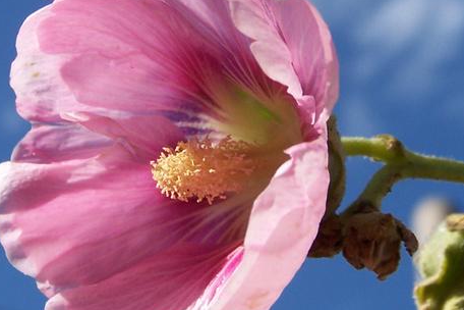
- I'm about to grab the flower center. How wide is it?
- Roughly 0.012 m.
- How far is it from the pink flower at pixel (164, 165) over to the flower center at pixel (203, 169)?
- Roughly 0.007 m.
